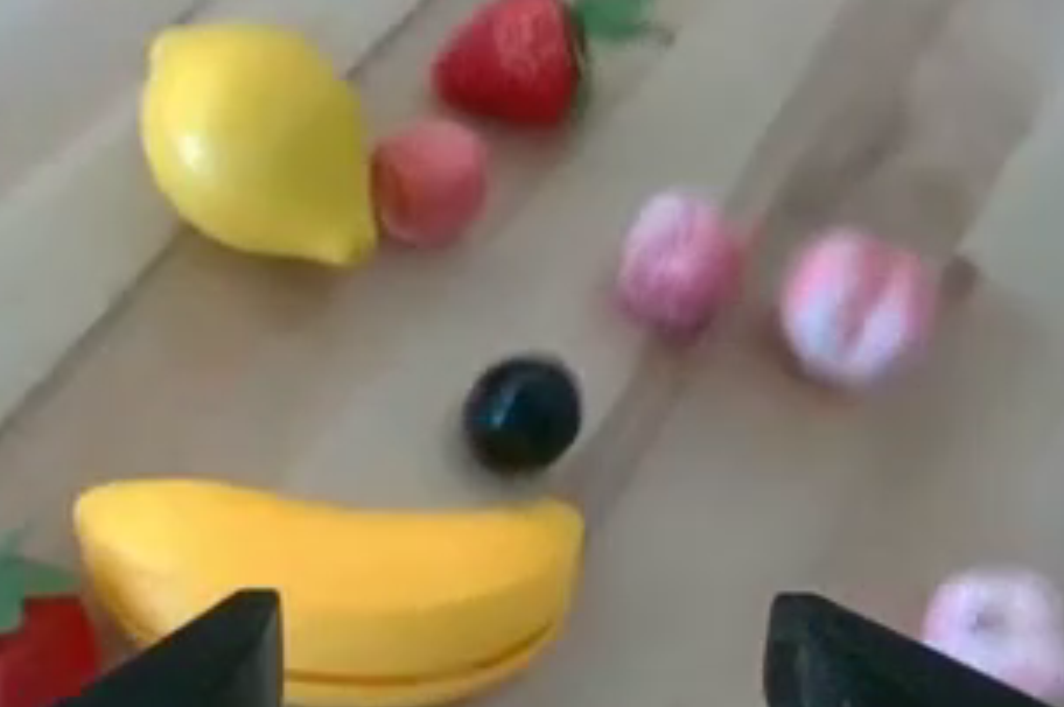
Going by the photo, to move the banana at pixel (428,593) to where the lemon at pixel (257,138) is, would you go right or left? left
Regarding the picture, is the lemon down or up from the banana? up
Does the lemon span less than 20 millimetres in width? no
